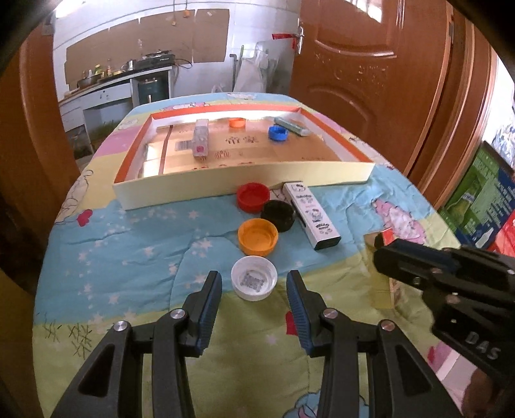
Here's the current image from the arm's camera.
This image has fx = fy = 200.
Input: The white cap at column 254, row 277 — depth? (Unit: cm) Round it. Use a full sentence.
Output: The camera sees the white cap at column 254, row 277 at a depth of 13 cm.
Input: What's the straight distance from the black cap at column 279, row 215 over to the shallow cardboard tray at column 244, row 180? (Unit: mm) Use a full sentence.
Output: The shallow cardboard tray at column 244, row 180 lies at a distance from the black cap at column 279, row 215 of about 49 mm.
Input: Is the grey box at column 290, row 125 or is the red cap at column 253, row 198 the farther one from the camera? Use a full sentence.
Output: Between the red cap at column 253, row 198 and the grey box at column 290, row 125, the one that lies farther from the camera is the grey box.
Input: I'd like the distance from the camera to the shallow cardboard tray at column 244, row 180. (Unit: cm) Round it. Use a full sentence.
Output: The camera sees the shallow cardboard tray at column 244, row 180 at a depth of 18 cm.
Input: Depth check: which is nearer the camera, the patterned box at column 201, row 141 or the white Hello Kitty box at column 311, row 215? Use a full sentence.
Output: In the depth comparison of the patterned box at column 201, row 141 and the white Hello Kitty box at column 311, row 215, the closer one is the white Hello Kitty box.
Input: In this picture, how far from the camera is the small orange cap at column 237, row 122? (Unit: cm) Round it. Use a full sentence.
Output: The camera sees the small orange cap at column 237, row 122 at a depth of 30 cm.
